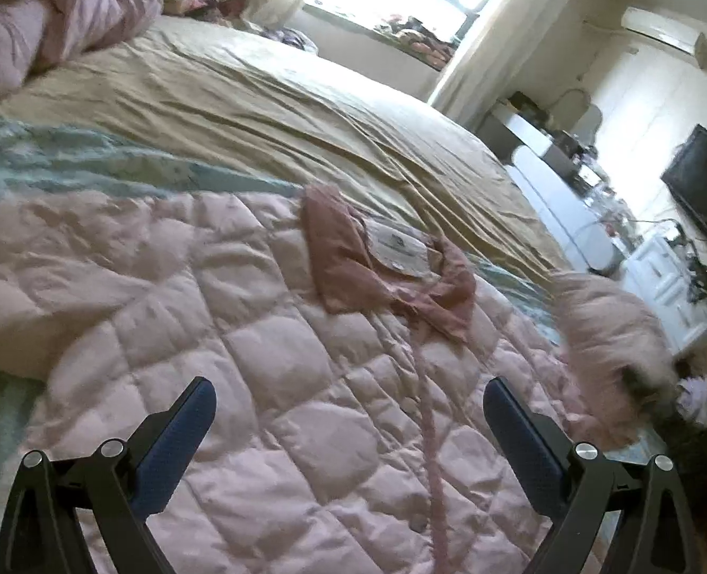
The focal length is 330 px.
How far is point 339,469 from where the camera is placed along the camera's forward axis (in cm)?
19.3

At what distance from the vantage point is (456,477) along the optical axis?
223mm

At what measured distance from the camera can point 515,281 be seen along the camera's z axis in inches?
20.18

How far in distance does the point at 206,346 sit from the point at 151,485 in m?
0.156

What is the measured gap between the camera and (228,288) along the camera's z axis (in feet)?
0.793

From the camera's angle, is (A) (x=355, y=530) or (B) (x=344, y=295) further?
(B) (x=344, y=295)

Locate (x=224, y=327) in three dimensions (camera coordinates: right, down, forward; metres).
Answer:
(-0.093, 0.029, 0.221)

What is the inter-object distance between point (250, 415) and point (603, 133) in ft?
8.631

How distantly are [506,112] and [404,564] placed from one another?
2812mm

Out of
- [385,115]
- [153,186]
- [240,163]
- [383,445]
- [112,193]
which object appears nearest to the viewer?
[383,445]

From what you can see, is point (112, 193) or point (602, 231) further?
point (602, 231)

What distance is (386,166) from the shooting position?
23.03 inches

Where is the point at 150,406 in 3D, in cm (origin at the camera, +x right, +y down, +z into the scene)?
(-12.0, 7.1, 15.8)

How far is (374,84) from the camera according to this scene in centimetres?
117.6

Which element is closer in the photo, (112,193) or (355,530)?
(355,530)

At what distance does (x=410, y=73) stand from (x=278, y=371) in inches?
105.05

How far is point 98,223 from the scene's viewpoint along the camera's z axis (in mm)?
203

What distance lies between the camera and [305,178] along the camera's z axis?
17.27 inches

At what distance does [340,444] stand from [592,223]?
1.707m

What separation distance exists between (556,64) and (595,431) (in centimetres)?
298.4

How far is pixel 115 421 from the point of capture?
0.453 ft

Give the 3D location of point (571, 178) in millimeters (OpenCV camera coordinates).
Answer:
(1493, -747, 1787)

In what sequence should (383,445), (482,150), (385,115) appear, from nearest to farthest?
(383,445) → (385,115) → (482,150)
